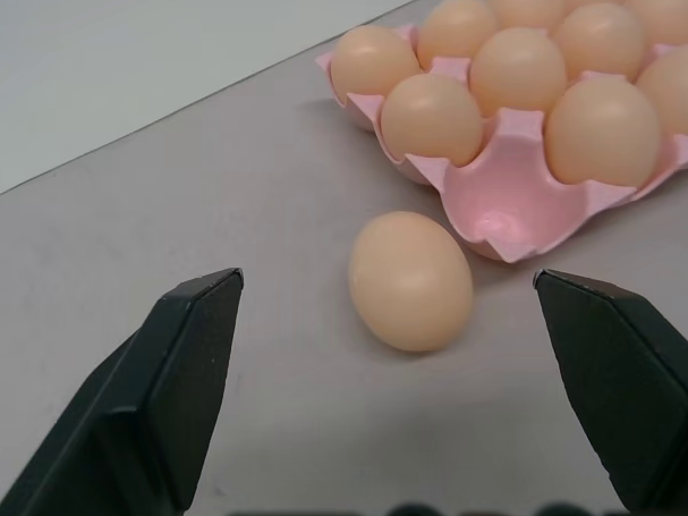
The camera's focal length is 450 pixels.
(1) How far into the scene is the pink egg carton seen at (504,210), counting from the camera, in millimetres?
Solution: 176
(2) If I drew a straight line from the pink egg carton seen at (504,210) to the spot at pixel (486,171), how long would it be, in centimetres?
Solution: 1.7
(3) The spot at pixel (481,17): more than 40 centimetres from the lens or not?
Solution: No.
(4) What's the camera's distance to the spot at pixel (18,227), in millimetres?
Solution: 196
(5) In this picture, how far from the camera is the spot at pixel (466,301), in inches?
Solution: 5.3
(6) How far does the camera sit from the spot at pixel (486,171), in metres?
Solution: 0.175
